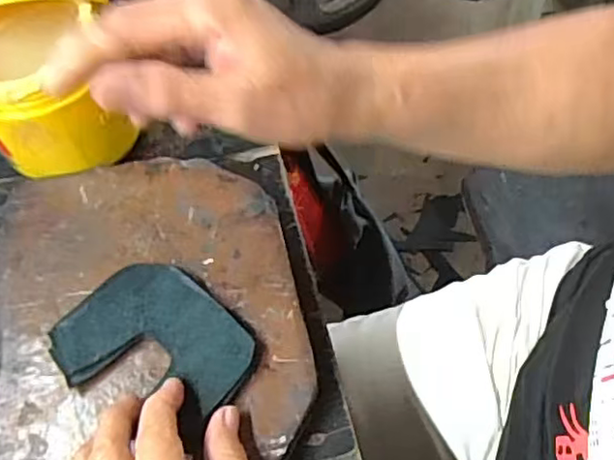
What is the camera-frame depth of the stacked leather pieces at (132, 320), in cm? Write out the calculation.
Edges: (83, 300), (231, 401)
True size parallel to the image plane ≈ 9.8 cm
Size in pixels = √((231 - 83)² + (401 - 300)²) = 179 px
Focal length ≈ 630 px
Depth = focal length · true size / size in pixels = 630 · 9.8 / 179 = 34.5 cm
